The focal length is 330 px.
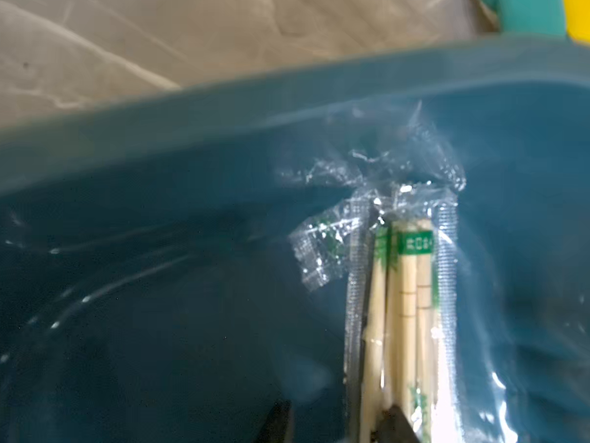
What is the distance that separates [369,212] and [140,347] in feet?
0.235

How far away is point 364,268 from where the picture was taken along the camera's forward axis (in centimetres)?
9.5

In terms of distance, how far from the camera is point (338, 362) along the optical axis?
95 mm

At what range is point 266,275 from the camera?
95 millimetres

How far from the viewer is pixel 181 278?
9.3cm

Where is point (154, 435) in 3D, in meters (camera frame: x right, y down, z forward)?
(-0.038, 0.055, 0.091)

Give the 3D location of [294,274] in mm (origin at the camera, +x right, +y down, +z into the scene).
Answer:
(0, 15, 96)

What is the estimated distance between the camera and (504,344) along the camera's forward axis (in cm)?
9.4

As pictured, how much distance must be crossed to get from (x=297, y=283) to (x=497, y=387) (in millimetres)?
73

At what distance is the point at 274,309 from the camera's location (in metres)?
0.095

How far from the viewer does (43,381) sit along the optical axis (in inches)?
3.48

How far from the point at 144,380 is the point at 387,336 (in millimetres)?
68

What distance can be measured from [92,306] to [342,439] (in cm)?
7.8

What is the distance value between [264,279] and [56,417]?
61 millimetres

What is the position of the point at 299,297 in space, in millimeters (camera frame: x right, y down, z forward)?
(2, 21, 95)

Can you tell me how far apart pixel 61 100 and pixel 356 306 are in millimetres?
95

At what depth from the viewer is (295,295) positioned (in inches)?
3.75

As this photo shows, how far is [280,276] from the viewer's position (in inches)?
3.76
